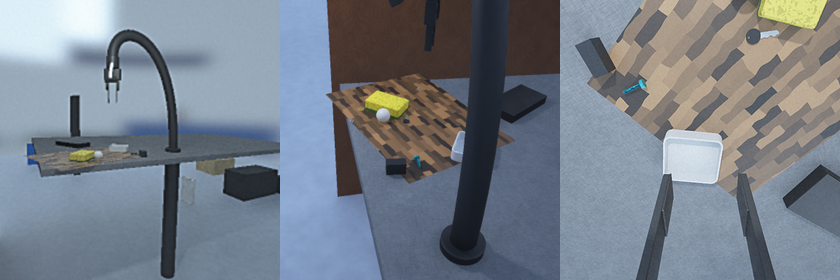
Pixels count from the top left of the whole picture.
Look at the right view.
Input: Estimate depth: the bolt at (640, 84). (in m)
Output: It's about 0.342m away.
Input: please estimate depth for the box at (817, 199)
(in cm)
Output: It's about 42.8cm away.
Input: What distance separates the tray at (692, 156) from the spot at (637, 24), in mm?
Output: Roughly 234mm.
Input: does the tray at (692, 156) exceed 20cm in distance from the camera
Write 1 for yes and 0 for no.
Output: 1
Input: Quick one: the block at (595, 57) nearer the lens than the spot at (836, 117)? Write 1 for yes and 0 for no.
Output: 1
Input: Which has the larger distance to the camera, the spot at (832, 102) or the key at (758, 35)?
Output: The farther one is the spot at (832, 102).
